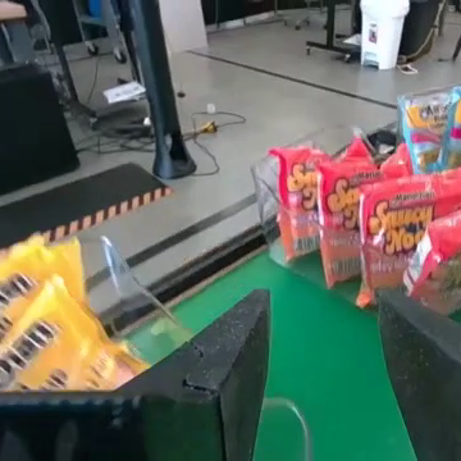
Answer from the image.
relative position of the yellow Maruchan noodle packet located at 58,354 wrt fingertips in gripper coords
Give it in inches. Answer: Left by 5.5 inches, down by 3.5 inches, forward by 3.9 inches.
